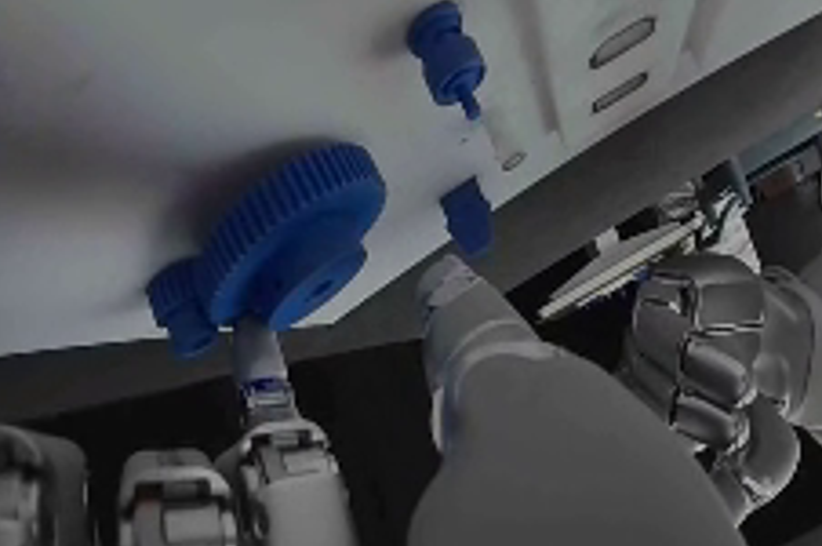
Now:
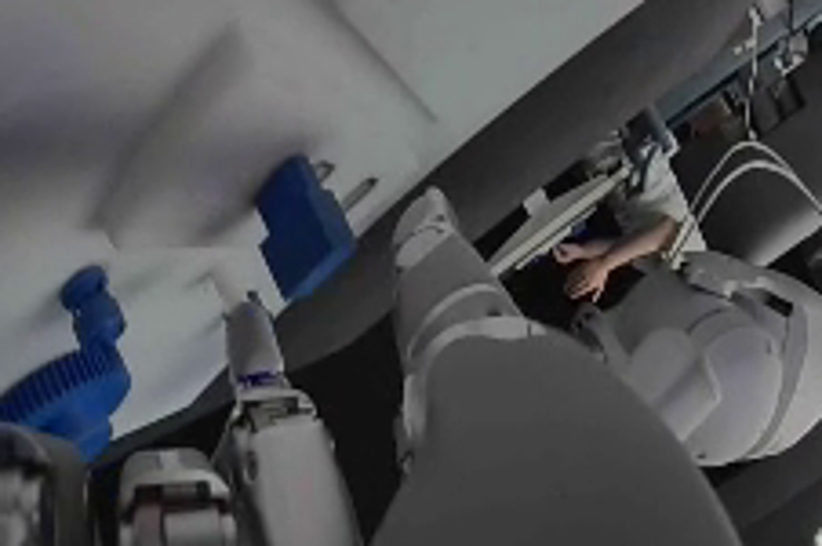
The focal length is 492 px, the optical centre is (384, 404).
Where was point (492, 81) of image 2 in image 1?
[737, 29]
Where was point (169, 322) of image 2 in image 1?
[416, 172]
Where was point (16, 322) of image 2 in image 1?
[361, 29]
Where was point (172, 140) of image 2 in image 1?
out of view
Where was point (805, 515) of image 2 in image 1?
out of view
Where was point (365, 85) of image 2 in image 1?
out of view
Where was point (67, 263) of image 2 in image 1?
out of view
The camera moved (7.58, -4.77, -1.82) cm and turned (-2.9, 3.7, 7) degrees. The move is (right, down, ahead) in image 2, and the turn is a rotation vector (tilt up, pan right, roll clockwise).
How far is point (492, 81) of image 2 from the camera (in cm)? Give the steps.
Same point in image 1: (737, 29)
Lens distortion: too large to triangulate
Estimated depth ≈ 16.5 cm
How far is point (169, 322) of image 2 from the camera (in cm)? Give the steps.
Same point in image 1: (416, 172)
Lens distortion: too large to triangulate
Estimated depth ≈ 17.9 cm
